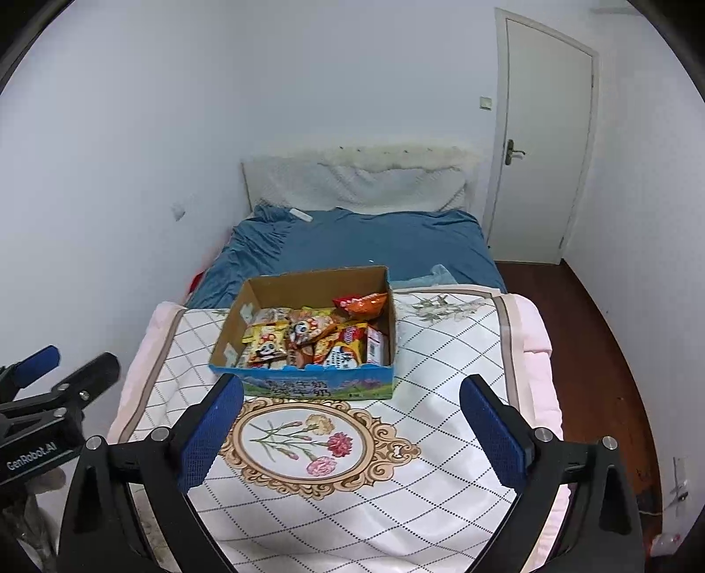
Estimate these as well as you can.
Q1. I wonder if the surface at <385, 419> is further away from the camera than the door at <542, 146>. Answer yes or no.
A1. no

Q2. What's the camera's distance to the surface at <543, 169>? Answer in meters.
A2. 1.44 meters

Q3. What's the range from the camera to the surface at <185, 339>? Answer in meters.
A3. 0.58 meters

